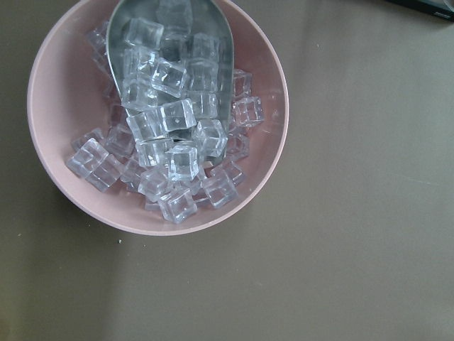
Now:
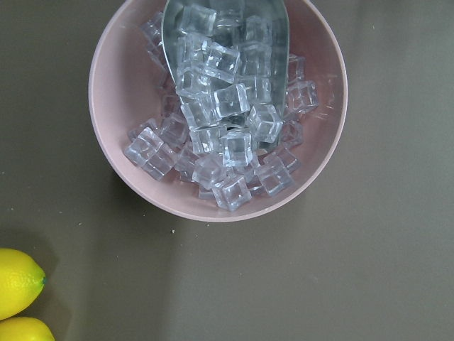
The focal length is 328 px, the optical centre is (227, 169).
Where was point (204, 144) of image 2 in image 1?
[150, 157]
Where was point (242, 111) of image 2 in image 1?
[187, 126]
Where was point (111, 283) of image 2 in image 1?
[52, 296]
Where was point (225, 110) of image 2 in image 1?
[171, 125]
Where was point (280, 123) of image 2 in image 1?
[225, 139]
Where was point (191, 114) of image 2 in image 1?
[137, 126]
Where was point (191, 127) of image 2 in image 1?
[137, 140]
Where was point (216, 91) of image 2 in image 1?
[162, 106]
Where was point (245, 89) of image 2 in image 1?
[192, 104]
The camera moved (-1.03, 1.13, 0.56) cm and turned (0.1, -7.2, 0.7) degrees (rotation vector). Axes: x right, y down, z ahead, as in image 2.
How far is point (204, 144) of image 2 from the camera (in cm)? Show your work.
In image 1: (150, 157)
Lens distortion: small
Without the rotation = (150, 157) rotated by (-0.1, 7.2, -0.7) degrees = (192, 158)
Parallax in y = 158 - 144 = 14 px
Pixels from centre = 158 - 169 = -11 px
Depth = (focal length * move down - pixels from centre * move ahead) / parallax = (328 * 1.13 - (-11) * 0.56) / 14 = (370.64 - (-6.16)) / 14 = 376.8 / 14 = 26.9 cm
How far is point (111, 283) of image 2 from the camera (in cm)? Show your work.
In image 1: (52, 296)
Lens distortion: small
Without the rotation = (52, 296) rotated by (-0.1, 7.2, -0.7) degrees = (103, 291)
Parallax in x = 103 - 111 = -8 px, too small to triangulate
Depth ≈ 34.8 cm
